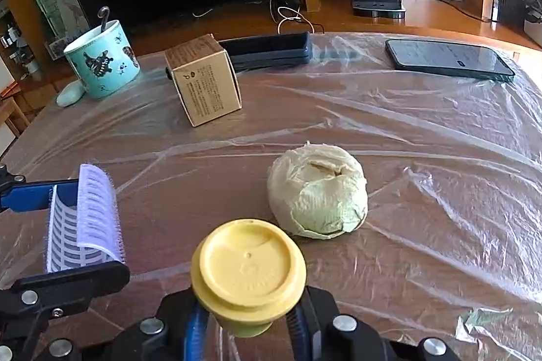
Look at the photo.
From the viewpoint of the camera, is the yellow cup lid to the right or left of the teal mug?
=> right
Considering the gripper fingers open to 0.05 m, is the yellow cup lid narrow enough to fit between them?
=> yes
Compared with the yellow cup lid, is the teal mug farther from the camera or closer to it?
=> farther
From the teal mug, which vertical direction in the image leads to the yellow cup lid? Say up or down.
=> down
